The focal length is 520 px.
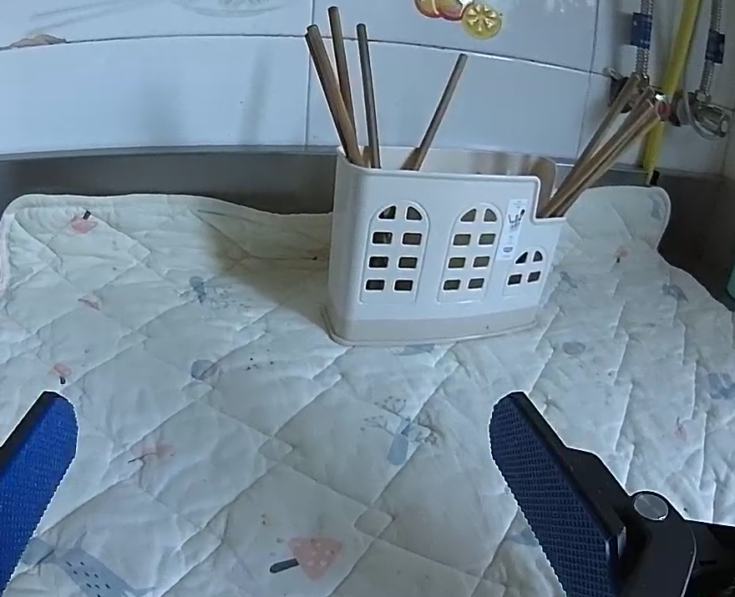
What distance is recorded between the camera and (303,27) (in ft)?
1.402

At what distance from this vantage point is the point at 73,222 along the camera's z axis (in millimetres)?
420

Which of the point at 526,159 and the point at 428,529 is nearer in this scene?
the point at 428,529

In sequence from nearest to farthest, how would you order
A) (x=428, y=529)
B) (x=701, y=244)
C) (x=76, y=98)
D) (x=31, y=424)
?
1. (x=31, y=424)
2. (x=428, y=529)
3. (x=76, y=98)
4. (x=701, y=244)

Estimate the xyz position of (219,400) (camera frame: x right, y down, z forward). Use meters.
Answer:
(-0.097, 0.069, 0.329)

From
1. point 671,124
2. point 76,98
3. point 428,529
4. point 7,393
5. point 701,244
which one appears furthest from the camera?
point 701,244

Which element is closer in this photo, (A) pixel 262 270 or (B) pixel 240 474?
(B) pixel 240 474

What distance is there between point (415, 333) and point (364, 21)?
292mm

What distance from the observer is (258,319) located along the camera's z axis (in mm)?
419

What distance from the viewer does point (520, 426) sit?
0.342 feet

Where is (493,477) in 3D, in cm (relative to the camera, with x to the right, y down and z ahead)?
(8.1, 11.1, 30.2)

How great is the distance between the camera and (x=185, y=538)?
0.235 m

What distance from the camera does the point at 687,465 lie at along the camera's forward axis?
31.2 centimetres

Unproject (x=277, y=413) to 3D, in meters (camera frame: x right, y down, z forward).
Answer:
(-0.057, 0.076, 0.327)

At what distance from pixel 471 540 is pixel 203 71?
43.3 cm

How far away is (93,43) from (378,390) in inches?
15.37

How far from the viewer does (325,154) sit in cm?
47.8

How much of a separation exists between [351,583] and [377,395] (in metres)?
0.148

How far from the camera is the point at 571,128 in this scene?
0.558 meters

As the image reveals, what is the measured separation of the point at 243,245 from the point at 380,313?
0.537ft

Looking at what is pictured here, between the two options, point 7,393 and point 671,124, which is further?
point 671,124

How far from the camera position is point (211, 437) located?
299 mm
